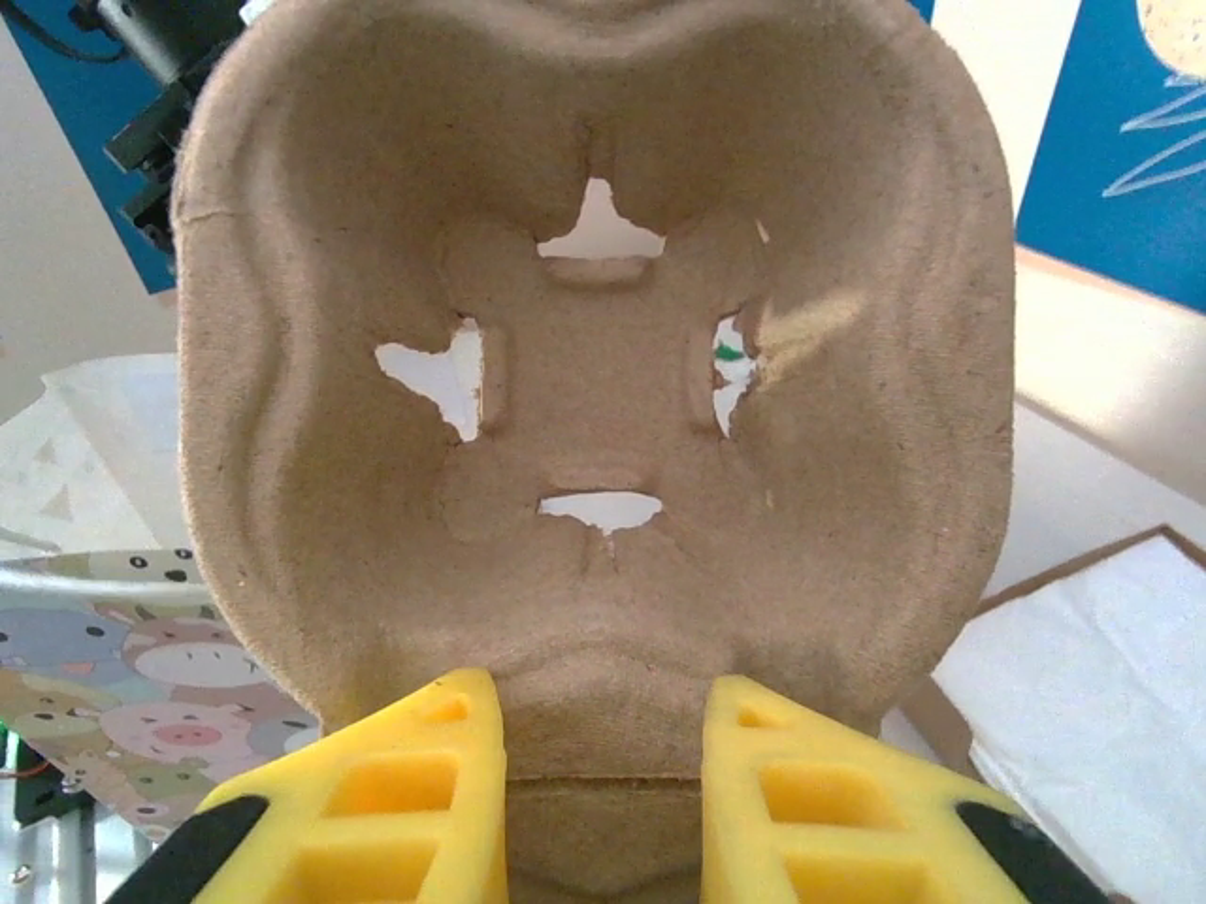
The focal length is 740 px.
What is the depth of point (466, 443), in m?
0.128
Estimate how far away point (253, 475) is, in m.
0.090
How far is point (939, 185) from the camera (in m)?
0.093
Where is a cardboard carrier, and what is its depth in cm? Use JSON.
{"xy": [603, 339], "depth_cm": 13.0}
